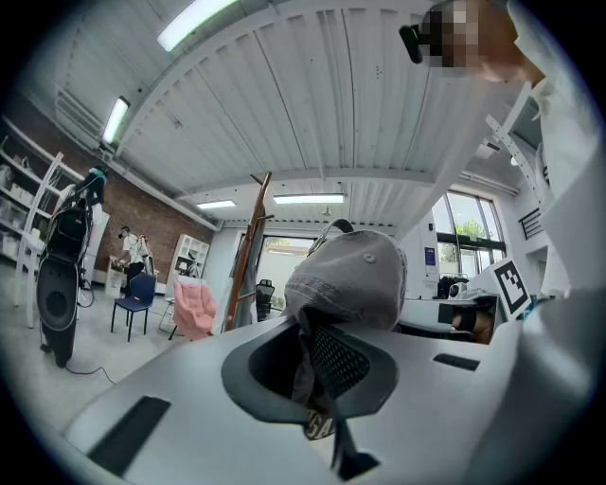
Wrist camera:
Given pixel (304, 218) and pixel (311, 208), the farther one from the lens is pixel (304, 218).
From the look of it, pixel (416, 224) is 2.70 meters from the camera.
The image puts pixel (291, 206) at a depth of 3.43 meters.
The distance separating pixel (304, 218) and pixel (400, 233) is roughly 2.58 meters.
The estimated depth of pixel (400, 233) from the camera is 3.27 meters.
Pixel (300, 236) lies at roughly 4.23 meters from the camera.
